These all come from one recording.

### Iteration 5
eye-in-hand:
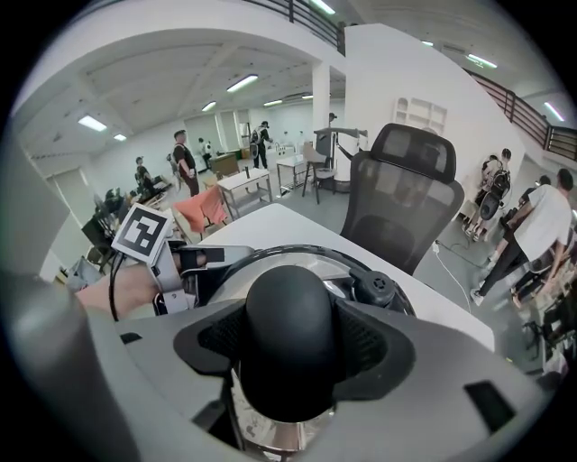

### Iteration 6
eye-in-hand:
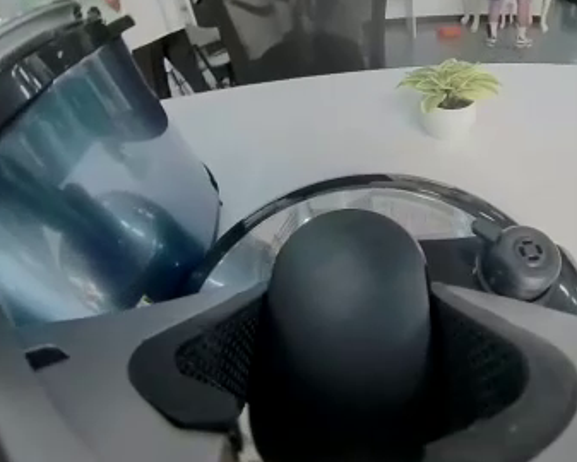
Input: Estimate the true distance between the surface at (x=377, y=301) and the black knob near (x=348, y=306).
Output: 0.01 m
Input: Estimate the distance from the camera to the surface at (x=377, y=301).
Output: 0.08 m
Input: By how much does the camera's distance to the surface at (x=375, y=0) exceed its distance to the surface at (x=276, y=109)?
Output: 0.08 m
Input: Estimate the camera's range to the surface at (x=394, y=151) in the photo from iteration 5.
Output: 0.44 m
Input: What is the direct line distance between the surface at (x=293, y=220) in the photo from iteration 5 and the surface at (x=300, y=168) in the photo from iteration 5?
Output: 2.19 m
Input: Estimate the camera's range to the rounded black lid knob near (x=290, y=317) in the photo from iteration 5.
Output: 0.08 m
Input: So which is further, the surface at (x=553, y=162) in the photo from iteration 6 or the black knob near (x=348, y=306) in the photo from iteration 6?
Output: the surface at (x=553, y=162) in the photo from iteration 6
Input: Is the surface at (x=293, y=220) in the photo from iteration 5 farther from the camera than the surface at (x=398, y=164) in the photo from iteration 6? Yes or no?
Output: yes
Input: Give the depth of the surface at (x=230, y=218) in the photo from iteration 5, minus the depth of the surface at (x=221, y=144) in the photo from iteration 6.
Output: 2.05 m
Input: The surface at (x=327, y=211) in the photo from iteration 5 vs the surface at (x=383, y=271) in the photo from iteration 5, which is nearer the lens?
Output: the surface at (x=383, y=271) in the photo from iteration 5
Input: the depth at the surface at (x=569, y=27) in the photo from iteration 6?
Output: 1.33 m
